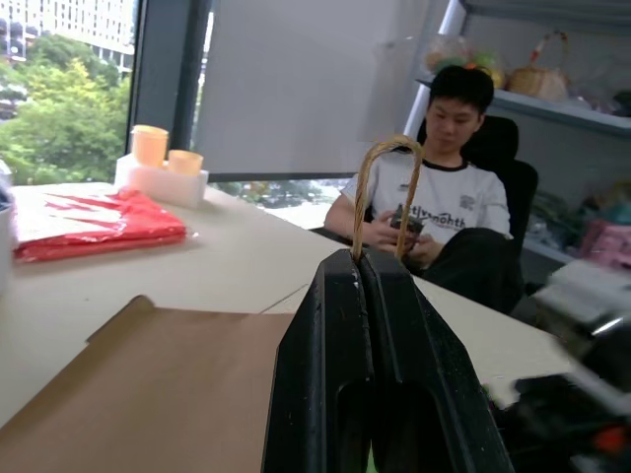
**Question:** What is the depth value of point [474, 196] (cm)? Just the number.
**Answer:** 99.2

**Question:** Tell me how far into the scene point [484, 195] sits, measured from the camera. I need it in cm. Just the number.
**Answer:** 99.3

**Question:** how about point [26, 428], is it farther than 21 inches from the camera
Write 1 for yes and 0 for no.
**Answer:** 0

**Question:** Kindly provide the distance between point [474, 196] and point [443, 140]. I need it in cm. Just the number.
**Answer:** 16.4

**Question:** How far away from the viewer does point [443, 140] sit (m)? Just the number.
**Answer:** 0.973

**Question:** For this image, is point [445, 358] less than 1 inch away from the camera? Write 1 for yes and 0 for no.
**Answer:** 0

